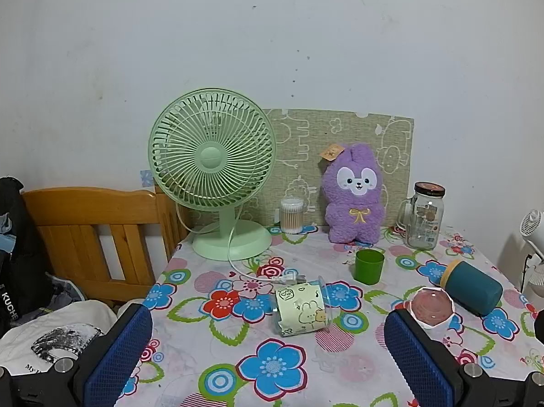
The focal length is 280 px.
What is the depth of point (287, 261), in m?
0.543
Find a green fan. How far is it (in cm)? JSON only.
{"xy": [211, 147], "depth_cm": 42.3}
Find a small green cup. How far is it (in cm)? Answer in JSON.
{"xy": [368, 260], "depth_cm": 48.3}
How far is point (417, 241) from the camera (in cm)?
55.8
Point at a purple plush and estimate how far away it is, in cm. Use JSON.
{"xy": [350, 180], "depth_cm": 57.9}
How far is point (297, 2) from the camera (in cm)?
49.1
